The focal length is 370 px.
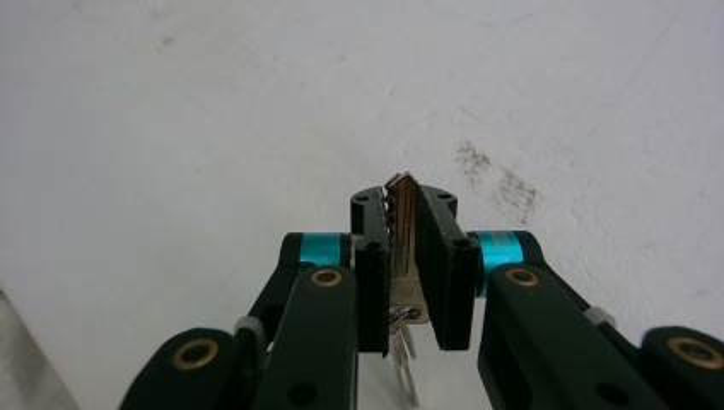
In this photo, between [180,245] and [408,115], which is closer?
[180,245]

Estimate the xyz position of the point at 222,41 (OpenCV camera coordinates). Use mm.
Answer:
(-94, -110, 250)

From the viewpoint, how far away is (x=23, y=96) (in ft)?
0.800

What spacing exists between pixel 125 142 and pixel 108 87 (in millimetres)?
51

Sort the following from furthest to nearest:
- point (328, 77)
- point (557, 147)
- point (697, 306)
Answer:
point (328, 77) > point (557, 147) > point (697, 306)

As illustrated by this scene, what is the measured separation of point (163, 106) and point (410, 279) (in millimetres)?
196

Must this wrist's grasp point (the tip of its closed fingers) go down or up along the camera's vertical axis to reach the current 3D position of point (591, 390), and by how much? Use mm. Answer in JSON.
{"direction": "down", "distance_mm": 17}

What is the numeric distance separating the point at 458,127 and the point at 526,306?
161mm

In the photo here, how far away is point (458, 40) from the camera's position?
9.30 inches

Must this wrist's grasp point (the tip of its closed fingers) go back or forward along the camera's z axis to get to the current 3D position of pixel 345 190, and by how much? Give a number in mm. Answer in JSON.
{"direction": "forward", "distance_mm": 84}

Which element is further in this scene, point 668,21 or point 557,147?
point 668,21

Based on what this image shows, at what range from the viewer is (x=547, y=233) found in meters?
0.179

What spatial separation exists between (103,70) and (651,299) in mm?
341

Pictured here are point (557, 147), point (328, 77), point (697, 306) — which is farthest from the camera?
point (328, 77)

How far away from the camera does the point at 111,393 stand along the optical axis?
0.163 m

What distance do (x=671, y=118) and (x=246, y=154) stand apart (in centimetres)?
23.6

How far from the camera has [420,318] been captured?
12.2 cm

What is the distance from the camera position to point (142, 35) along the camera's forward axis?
0.260m

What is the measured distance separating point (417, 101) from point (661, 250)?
0.469 ft

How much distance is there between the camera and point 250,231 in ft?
0.626

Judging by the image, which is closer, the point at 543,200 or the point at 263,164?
the point at 543,200

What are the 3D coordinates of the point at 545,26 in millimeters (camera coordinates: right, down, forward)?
(118, -114, 237)

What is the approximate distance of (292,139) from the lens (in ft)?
0.698

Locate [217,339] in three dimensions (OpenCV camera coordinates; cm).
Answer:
(-2.2, 2.1, 5.8)

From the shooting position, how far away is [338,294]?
0.215 feet

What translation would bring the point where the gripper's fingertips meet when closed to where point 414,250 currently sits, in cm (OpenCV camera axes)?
(0.9, 0.9, 1.4)

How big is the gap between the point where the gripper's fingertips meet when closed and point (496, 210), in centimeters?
9.4
